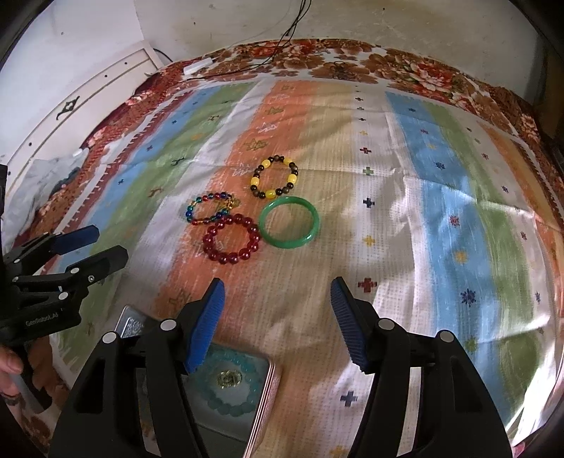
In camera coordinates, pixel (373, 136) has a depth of 13.5 in.
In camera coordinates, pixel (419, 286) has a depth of 7.6 in.
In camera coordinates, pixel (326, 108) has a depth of 16.3 in.
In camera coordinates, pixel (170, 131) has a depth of 17.4 in.
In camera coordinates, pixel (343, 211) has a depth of 10.3 in.
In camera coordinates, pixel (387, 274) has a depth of 8.1 in.
